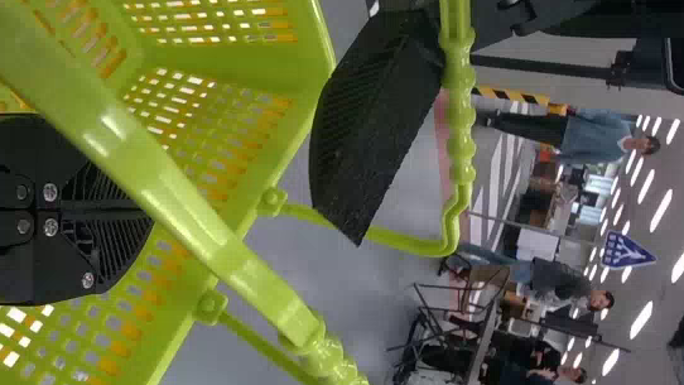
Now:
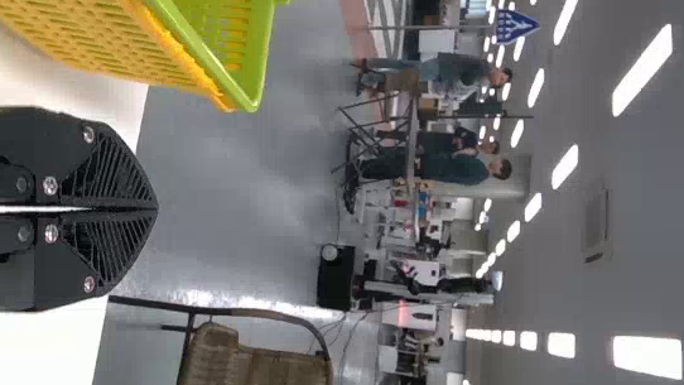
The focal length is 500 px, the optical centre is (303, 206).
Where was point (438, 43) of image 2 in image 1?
[539, 243]
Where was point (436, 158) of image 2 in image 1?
[507, 369]
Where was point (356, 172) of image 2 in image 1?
[414, 357]
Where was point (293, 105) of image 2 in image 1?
[362, 272]
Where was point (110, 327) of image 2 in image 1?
out of view
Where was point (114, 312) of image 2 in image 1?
out of view
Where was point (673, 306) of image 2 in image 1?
out of view
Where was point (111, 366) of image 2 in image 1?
out of view
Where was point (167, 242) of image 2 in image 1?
out of view
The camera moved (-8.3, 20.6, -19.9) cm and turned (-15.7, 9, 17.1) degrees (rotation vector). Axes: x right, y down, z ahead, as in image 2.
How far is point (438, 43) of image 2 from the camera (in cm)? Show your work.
Same point in image 1: (539, 243)
Lens distortion: small
Corrected for the turn = (539, 243) rotated by (15.7, -9, -17.1) degrees = (436, 49)
Shift in y = 49 - 43 = 6 px, too small to triangulate
Estimated depth ≈ 730.0 cm
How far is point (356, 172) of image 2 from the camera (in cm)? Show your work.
Same point in image 1: (414, 357)
Lens distortion: small
Corrected for the turn = (414, 357) rotated by (15.7, -9, -17.1) degrees = (349, 190)
Shift in y = 190 - 172 = 18 px
Pixels from centre = 190 - 206 = -16 px
Depth = (focal length · move down - pixels from centre · move ahead) / shift = (500 · 20.6 - (-16) · (-19.9)) / 18 = (10300 - 318.4) / 18 = 9981.6 / 18 = 554.5 cm
